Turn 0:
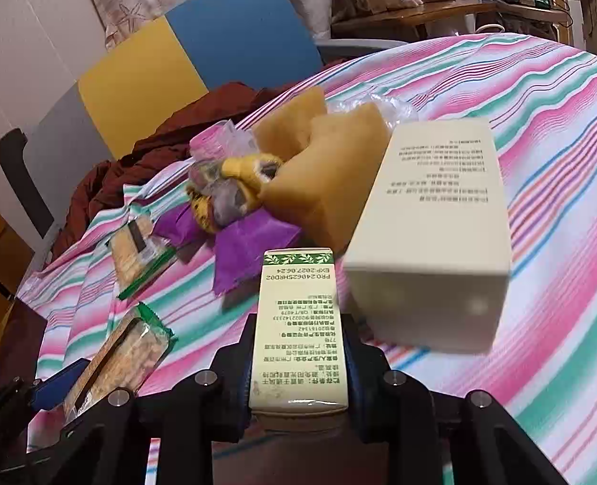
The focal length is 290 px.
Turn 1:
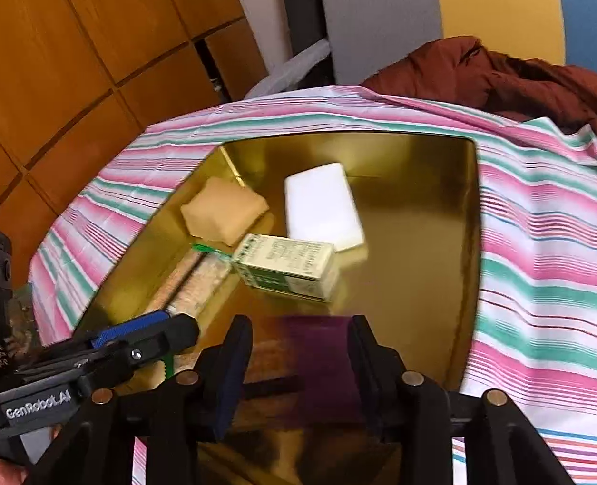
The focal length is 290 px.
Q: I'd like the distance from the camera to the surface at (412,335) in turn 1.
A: Roughly 17 cm from the viewpoint.
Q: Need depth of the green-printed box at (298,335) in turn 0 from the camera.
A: 10 cm.
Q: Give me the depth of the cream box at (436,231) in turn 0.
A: The depth is 8 cm.
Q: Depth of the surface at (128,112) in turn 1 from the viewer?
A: About 76 cm.
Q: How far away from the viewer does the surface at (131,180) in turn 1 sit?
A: Maybe 49 cm.
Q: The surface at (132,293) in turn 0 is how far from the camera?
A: Depth: 20 cm.
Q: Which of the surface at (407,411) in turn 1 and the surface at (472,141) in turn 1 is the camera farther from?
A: That's the surface at (472,141) in turn 1.
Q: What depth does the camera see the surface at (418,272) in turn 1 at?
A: I'd estimate 20 cm.
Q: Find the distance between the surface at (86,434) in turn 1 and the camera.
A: 5 cm or so.
